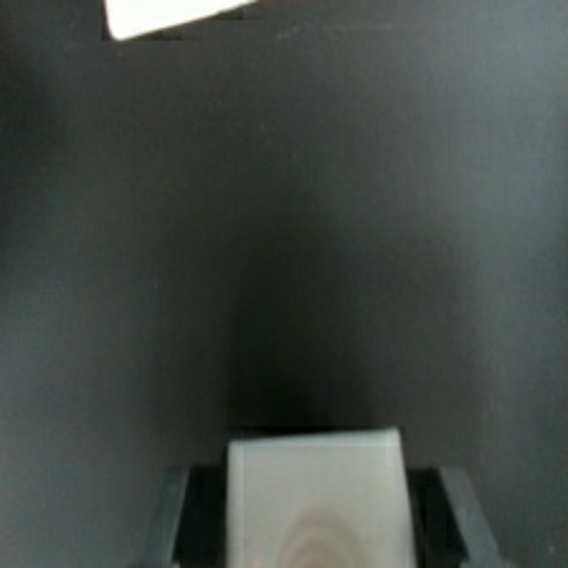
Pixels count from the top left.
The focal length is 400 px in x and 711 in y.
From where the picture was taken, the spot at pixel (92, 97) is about 3.5in away.
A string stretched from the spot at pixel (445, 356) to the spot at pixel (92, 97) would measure 3.4in.
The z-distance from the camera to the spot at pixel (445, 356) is 3.7in.
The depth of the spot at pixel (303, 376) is 3.7in.
